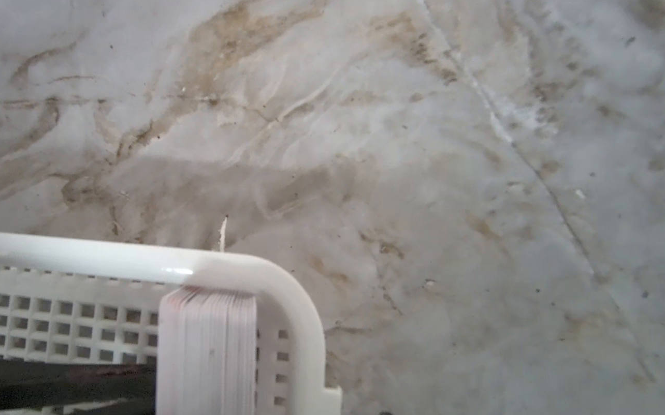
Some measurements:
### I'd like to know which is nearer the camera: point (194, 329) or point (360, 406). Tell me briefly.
Closer: point (194, 329)

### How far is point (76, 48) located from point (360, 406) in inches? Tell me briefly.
roughly 6.7 inches

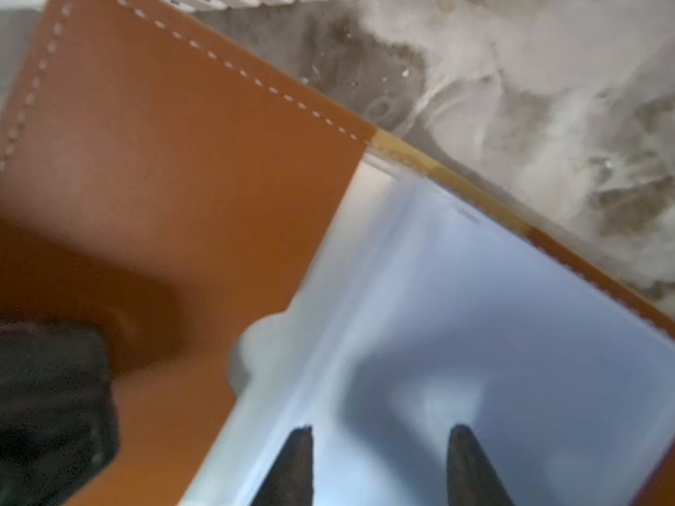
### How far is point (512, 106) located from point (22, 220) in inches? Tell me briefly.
roughly 3.8 inches

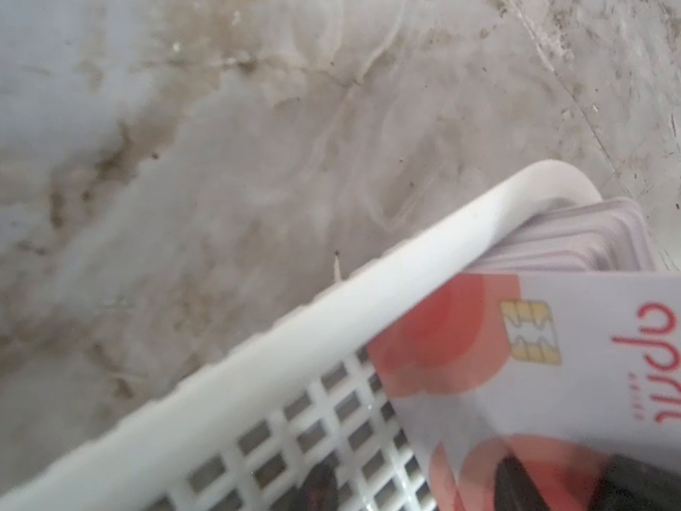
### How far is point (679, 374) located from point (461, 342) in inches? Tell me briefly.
roughly 1.4 inches

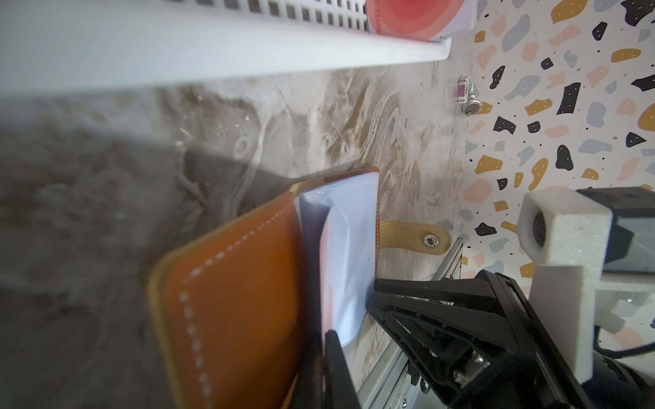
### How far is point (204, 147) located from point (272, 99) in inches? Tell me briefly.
roughly 1.4 inches

